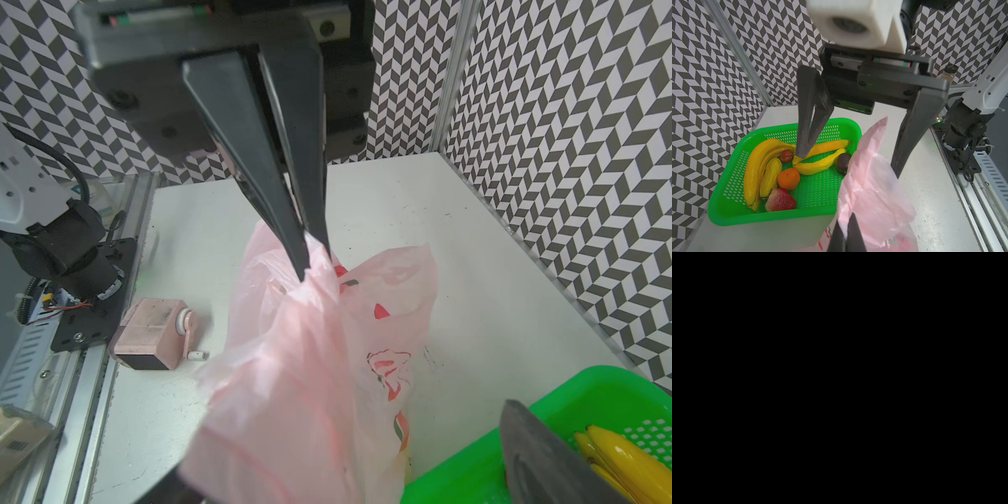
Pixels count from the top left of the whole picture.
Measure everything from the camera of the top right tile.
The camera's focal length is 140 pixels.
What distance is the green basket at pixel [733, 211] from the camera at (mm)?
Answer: 339mm.
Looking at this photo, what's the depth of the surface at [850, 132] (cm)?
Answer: 44.0cm.
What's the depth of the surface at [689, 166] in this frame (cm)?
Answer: 40.2cm.
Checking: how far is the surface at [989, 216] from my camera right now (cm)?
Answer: 32.0cm.
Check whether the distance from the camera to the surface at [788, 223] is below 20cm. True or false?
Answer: False.
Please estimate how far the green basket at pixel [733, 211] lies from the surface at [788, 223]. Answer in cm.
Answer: 13.5cm.
